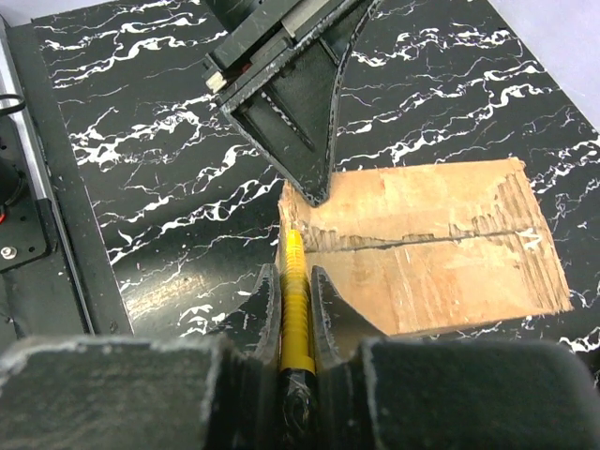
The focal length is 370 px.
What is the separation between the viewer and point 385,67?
0.554m

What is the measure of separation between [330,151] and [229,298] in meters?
0.255

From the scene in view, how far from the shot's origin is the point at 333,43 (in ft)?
0.594

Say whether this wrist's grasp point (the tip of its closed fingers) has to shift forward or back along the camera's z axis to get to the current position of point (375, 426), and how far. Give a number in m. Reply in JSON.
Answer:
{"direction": "back", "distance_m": 0.114}

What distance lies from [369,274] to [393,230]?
0.033 meters

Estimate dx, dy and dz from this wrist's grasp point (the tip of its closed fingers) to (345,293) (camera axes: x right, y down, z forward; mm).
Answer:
(25, 17, 59)

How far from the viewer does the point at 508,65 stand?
0.584m

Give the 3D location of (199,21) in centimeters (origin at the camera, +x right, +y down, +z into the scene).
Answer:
(-15.8, -31.4, 54.9)

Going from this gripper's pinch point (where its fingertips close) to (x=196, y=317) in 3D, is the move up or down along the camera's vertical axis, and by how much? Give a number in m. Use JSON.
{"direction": "down", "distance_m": 0.077}

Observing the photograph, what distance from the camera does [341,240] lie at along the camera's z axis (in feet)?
0.724

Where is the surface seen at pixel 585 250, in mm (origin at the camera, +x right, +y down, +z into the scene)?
(372, 29, 480)

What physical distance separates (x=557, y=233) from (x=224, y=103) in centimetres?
48.7

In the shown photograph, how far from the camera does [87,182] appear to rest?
442 millimetres

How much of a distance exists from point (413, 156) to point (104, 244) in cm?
40.7

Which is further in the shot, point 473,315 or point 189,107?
point 189,107

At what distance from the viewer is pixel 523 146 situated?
1.737ft

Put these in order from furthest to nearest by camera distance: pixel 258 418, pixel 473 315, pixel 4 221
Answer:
pixel 4 221 → pixel 473 315 → pixel 258 418

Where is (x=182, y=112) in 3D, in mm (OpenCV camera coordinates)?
(-162, -155, 490)

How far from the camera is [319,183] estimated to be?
0.221 meters

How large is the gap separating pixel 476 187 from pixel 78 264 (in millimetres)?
417

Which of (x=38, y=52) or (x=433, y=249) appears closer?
(x=433, y=249)

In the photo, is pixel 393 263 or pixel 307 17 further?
pixel 393 263

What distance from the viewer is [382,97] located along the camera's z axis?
53.3 centimetres

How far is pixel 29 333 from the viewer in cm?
37.5

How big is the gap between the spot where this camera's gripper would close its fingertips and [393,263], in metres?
0.087

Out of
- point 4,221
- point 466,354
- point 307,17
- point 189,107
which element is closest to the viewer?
point 466,354

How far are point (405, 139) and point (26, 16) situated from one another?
1.880 feet
